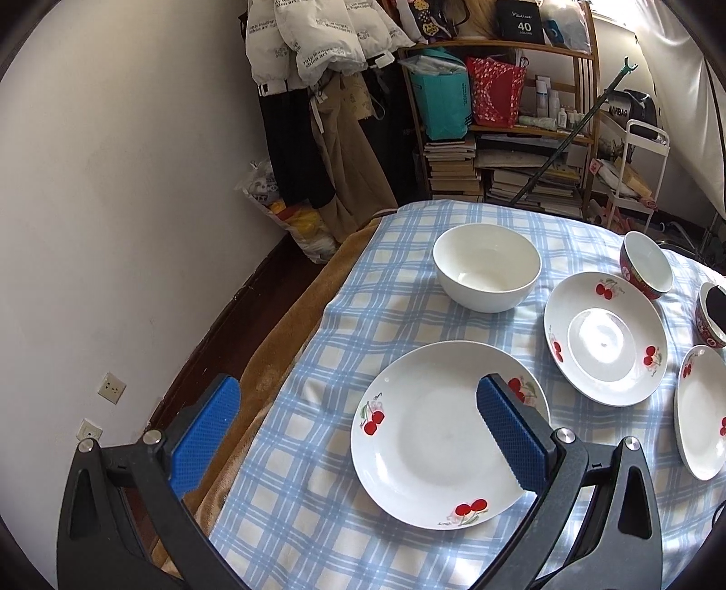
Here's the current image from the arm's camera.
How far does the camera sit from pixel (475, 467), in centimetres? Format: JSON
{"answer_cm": 21.0}
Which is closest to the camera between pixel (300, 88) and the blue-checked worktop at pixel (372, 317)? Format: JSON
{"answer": "blue-checked worktop at pixel (372, 317)"}
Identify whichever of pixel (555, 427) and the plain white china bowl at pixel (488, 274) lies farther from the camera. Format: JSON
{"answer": "plain white china bowl at pixel (488, 274)"}
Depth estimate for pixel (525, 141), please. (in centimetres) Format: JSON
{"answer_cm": 76.4}
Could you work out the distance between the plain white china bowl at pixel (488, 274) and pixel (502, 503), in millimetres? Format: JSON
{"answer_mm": 281}
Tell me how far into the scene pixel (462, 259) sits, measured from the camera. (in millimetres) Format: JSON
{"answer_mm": 351}
